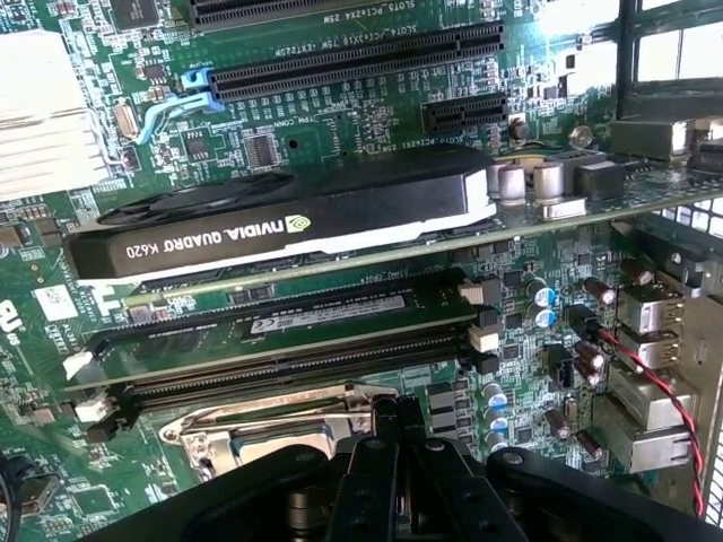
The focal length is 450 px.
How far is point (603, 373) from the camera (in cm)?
19.3
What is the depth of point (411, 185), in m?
0.086
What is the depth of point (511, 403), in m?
0.196
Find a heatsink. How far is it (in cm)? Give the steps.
Pixel: (40, 125)
Opposite edges: (54, 33), (54, 191)
Size in the image = 191 − 33 = 158 px
Actual size ≈ 4.5 cm
Depth = focal length × actual size ÷ size in the image = 450 × 4.5 ÷ 158 = 12.8 cm
